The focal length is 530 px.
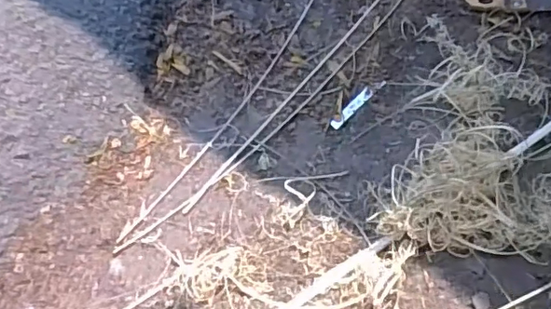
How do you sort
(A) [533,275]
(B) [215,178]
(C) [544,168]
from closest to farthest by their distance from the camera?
(A) [533,275]
(C) [544,168]
(B) [215,178]

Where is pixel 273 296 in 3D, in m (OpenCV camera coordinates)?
(0.001, 0.233, 0.876)

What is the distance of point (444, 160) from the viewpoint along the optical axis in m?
0.848

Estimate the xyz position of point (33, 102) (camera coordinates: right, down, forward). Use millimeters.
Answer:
(-457, -100, 1092)

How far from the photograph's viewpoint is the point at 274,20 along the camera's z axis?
3.936 feet

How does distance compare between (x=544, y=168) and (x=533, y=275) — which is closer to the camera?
(x=533, y=275)

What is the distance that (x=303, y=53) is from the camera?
114.0cm

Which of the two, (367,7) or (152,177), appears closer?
(152,177)

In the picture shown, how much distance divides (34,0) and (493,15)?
99.8 centimetres

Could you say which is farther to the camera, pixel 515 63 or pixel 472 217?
pixel 515 63

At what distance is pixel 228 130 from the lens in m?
1.067

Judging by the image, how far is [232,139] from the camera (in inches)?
41.50

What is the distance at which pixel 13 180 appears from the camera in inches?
40.54

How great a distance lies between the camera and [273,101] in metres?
1.094

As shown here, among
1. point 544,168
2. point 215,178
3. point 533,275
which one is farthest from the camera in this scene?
point 215,178

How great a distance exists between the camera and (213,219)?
0.971m

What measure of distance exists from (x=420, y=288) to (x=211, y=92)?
0.593 metres

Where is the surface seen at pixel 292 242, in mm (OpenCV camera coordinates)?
(33, 152, 914)

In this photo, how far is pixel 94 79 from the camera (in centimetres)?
110.6

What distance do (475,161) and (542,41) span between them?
1.326 feet

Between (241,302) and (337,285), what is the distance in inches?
6.29

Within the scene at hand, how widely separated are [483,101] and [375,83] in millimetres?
227

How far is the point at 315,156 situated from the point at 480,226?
1.140 feet
